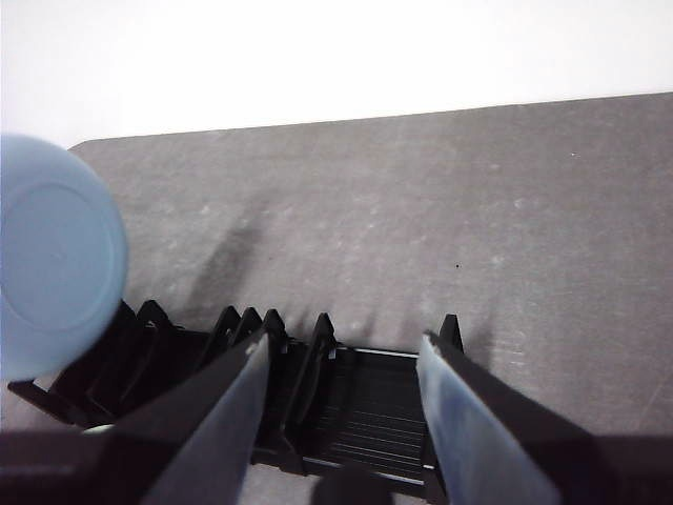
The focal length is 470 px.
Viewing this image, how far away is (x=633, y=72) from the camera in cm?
59.1

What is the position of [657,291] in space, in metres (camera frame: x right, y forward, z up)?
(0.276, 0.420, -0.036)

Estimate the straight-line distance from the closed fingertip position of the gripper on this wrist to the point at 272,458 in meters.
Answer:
0.306

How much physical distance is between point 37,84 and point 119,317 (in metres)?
0.653

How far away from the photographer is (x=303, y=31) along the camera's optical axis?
668mm

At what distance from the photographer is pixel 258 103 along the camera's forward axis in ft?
2.558

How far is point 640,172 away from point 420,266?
0.853ft

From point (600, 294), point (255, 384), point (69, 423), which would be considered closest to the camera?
point (255, 384)

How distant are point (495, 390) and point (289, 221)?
0.540 m

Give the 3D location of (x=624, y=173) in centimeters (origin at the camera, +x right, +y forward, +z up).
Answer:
(30.5, 52.1, 8.5)

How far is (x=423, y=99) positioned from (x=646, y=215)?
342 mm

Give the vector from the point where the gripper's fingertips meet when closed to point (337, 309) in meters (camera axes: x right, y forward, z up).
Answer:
(-0.008, 0.369, -0.037)

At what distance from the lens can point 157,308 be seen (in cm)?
48.4

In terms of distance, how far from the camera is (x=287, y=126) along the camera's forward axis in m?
0.783

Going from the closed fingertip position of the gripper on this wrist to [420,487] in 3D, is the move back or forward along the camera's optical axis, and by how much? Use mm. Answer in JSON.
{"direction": "forward", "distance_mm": 220}

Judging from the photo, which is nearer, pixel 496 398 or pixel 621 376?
pixel 496 398

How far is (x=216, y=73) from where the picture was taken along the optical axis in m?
0.757

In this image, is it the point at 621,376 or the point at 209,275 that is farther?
the point at 209,275

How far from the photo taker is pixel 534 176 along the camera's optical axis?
0.554m

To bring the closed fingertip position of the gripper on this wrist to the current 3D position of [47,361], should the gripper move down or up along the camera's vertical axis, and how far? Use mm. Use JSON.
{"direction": "down", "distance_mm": 55}

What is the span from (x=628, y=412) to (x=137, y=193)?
0.716m

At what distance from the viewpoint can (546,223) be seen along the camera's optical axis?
504 millimetres

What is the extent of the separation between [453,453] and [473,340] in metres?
0.350

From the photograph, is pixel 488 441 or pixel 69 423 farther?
pixel 69 423

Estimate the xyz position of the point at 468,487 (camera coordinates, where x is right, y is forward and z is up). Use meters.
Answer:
(0.025, 0.095, -0.047)

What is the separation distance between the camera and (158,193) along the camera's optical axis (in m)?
0.750

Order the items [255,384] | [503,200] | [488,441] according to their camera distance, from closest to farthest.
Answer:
[488,441], [255,384], [503,200]
